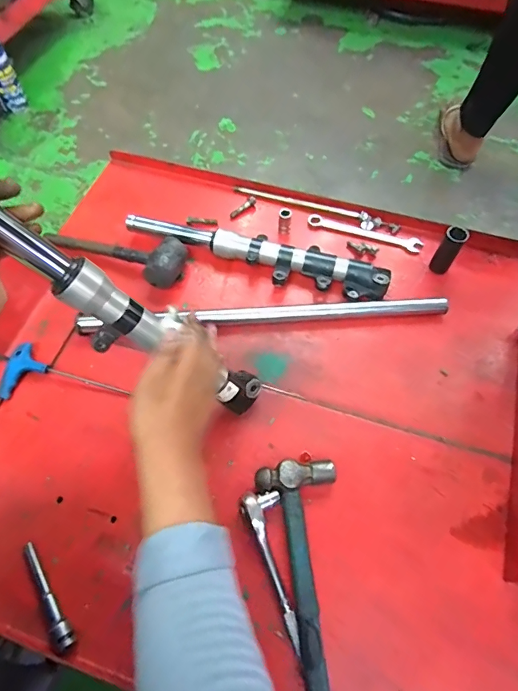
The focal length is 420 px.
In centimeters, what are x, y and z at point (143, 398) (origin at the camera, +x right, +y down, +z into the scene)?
(-10.7, 4.9, 39.3)

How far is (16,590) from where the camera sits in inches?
18.89

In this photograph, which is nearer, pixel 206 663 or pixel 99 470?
pixel 206 663

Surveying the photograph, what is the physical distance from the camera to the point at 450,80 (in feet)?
3.991

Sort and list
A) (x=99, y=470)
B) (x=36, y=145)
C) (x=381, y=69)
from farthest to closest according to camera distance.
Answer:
1. (x=381, y=69)
2. (x=36, y=145)
3. (x=99, y=470)

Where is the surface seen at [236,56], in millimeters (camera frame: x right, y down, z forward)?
(-69, -879, 1289)

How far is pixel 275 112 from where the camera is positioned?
1.141m

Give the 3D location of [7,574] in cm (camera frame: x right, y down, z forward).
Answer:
(-29.1, 26.4, 48.9)

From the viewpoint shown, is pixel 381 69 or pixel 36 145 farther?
pixel 381 69

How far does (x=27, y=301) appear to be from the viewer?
644 millimetres

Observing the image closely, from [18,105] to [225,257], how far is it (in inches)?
35.50

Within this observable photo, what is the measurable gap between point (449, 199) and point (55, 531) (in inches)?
39.67

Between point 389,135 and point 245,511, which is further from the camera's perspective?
point 389,135

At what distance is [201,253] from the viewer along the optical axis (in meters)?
0.697

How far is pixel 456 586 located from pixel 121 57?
5.035 feet

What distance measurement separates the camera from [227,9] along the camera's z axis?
1.417 m

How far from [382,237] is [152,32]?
116.6cm

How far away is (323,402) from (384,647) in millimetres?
286

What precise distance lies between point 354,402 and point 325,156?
0.708m

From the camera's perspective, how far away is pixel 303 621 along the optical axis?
445 millimetres

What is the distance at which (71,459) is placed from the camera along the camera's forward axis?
55.8 cm

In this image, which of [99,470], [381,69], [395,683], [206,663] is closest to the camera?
[206,663]

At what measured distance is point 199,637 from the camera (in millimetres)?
302
